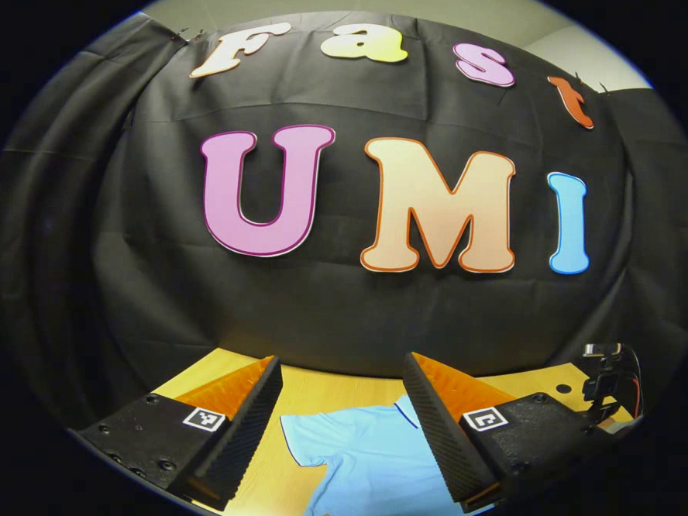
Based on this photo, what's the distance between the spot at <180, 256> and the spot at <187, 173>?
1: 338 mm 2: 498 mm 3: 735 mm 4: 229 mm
4
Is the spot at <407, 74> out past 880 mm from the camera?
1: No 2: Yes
1
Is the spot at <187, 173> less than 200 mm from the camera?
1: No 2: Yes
1
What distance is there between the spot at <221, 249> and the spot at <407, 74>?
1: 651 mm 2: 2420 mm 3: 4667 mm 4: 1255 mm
1
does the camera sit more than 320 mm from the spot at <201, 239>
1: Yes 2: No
1
